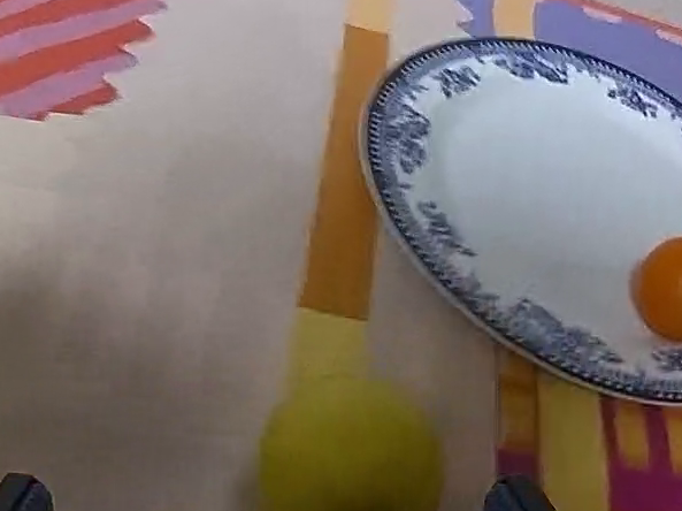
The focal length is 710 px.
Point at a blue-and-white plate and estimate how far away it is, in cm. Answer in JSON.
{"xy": [529, 169], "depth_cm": 30.3}
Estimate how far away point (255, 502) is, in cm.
20.1
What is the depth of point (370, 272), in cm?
25.9
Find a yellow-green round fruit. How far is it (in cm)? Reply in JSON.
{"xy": [350, 460], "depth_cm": 16.7}
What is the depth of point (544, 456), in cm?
21.7
